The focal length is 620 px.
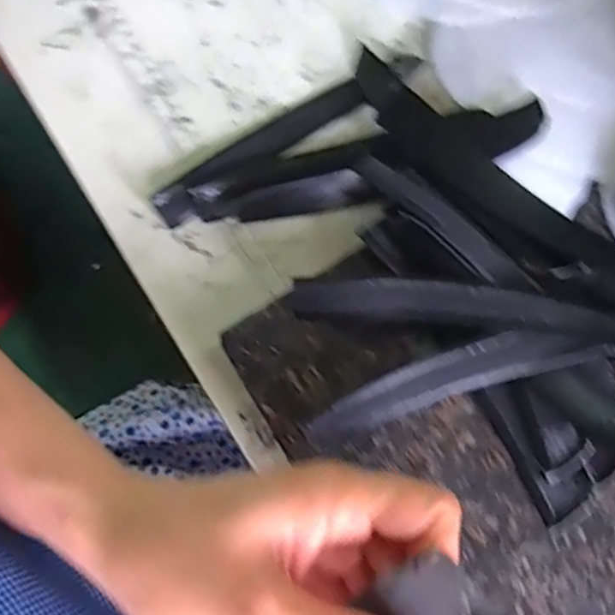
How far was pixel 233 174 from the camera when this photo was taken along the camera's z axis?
0.345 meters

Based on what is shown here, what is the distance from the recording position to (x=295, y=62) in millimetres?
368

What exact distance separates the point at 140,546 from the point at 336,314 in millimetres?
143

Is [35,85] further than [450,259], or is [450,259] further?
[35,85]

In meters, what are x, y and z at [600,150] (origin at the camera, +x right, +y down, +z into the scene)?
(0.146, -0.078, 0.310)

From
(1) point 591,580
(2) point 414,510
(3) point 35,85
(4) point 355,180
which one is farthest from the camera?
(3) point 35,85

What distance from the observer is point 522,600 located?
27.5 cm

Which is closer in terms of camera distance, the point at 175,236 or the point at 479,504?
the point at 479,504

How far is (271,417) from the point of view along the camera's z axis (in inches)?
11.91

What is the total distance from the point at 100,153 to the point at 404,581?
0.288 metres

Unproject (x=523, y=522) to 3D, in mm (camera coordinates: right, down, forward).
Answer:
(98, 97, 279)

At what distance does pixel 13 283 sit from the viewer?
3.459 ft

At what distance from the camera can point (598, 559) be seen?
0.276 m

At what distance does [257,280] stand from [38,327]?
901mm

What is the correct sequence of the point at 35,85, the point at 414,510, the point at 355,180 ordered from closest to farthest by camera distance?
the point at 414,510, the point at 355,180, the point at 35,85

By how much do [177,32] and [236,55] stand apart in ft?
0.131

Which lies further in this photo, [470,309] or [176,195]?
[176,195]

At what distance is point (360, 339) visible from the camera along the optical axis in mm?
301

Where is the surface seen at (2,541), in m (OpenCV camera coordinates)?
(-0.126, 0.097, 0.254)

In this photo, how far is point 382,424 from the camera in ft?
0.948

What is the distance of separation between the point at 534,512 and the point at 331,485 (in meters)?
0.125

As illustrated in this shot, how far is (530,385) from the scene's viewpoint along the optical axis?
0.935 ft

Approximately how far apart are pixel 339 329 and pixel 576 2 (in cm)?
22.0
